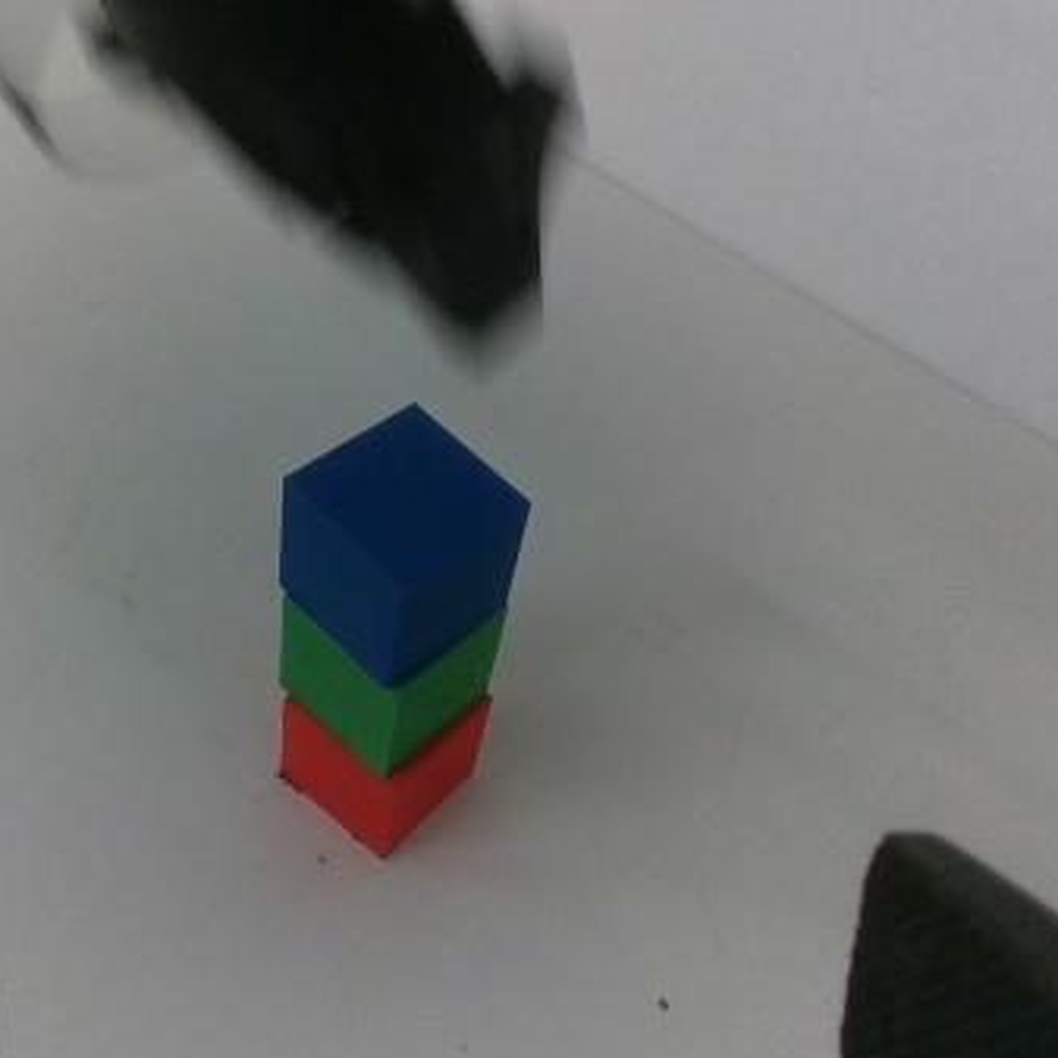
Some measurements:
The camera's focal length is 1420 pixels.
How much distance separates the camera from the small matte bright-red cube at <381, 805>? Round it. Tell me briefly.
Roughly 47 centimeters from the viewpoint.
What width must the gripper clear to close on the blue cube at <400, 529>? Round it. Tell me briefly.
About 7 centimeters, judging by the image.
